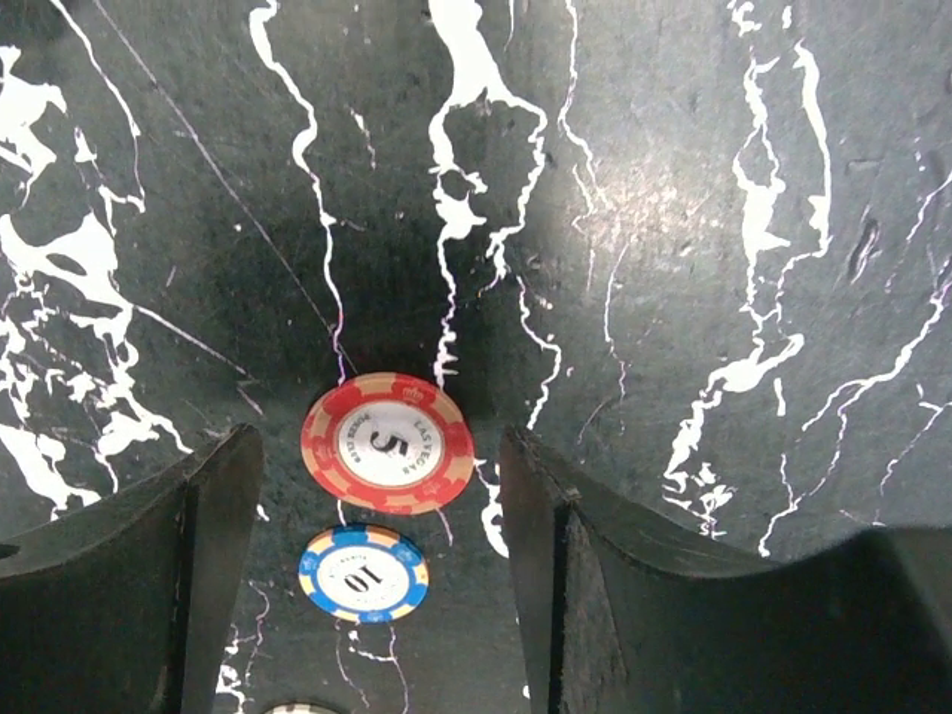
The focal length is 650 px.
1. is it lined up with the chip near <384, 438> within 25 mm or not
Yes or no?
yes
